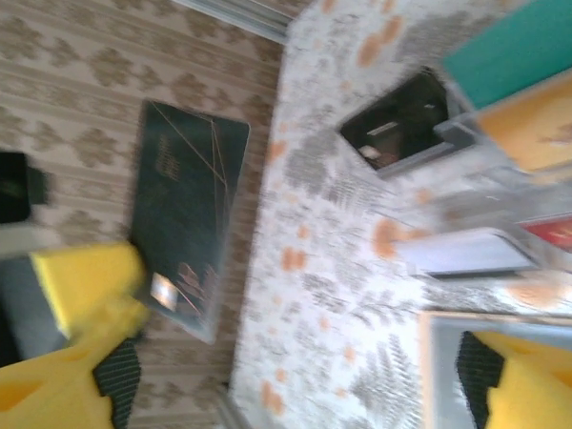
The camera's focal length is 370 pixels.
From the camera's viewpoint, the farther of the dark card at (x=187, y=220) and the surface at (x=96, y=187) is the surface at (x=96, y=187).
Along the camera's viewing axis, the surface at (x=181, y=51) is 69.0cm out.
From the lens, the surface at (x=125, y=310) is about 16.4cm away.
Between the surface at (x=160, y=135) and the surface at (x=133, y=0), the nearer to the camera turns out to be the surface at (x=160, y=135).
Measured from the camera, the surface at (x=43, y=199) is 21.8cm away.
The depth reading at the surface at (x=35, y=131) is 59.8cm.
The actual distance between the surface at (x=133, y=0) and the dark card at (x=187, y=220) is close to 67.6cm.
